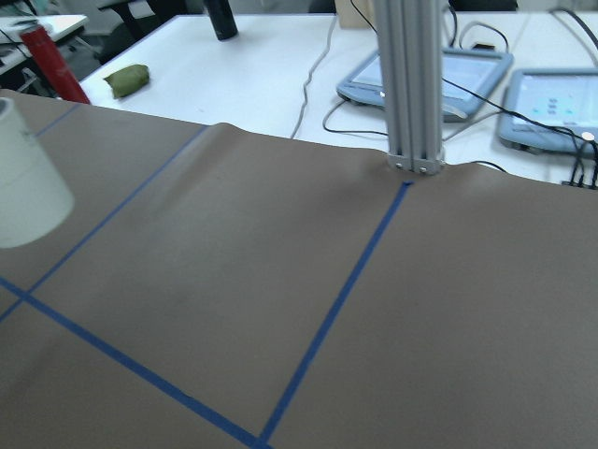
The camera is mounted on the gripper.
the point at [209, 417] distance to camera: 15.9 inches
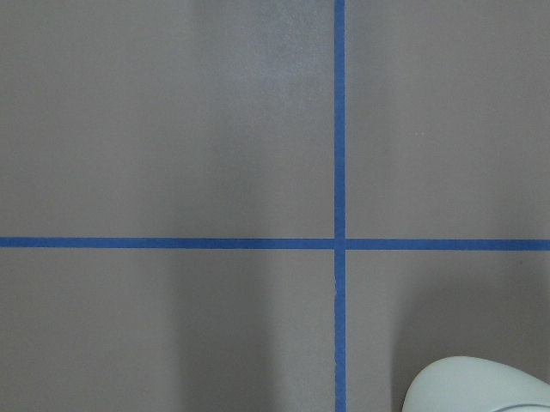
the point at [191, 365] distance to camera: 14.7 inches
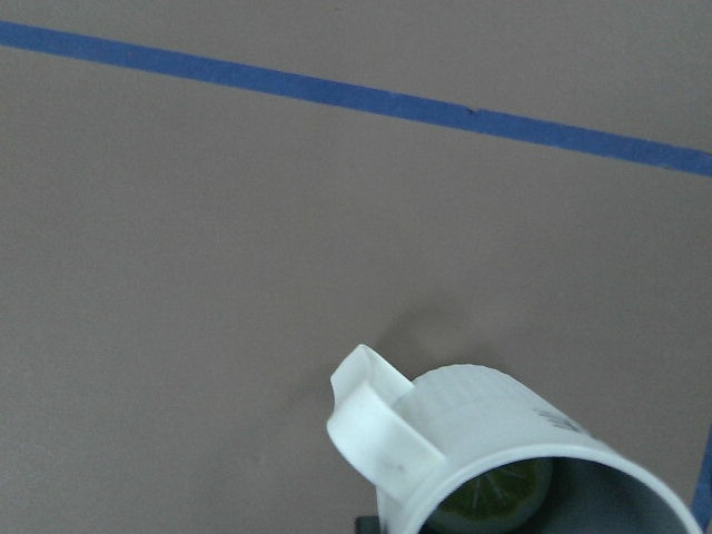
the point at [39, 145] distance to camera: 8.5 inches
